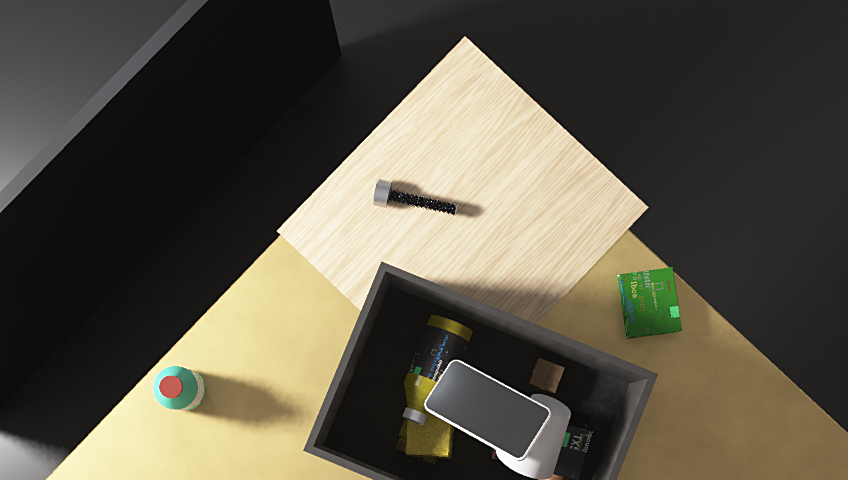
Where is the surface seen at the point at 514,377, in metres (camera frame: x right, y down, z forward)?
(0.126, 0.191, 2.538)

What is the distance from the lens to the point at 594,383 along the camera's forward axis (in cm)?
253.7

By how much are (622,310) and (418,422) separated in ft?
1.153

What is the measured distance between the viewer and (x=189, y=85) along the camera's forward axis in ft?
8.982

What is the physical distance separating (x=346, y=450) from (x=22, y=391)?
110.6 cm

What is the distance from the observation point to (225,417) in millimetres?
2538

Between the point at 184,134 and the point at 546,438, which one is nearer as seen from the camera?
the point at 546,438

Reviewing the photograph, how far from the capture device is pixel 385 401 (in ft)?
8.317

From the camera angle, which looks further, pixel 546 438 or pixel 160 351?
pixel 160 351

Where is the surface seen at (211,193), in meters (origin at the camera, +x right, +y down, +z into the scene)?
(-0.402, -0.088, 3.466)

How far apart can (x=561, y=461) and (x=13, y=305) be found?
0.977 metres

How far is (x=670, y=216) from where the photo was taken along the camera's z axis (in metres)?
3.458

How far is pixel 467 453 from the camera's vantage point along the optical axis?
252.7 centimetres

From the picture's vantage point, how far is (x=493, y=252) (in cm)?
256.0

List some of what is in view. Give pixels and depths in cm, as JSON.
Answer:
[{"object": "box", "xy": [649, 303], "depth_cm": 252.3}, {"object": "bottle", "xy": [179, 388], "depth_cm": 240.4}]

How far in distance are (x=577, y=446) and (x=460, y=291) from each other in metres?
0.289

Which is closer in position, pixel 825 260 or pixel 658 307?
pixel 658 307

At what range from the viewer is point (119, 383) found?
3.428 metres
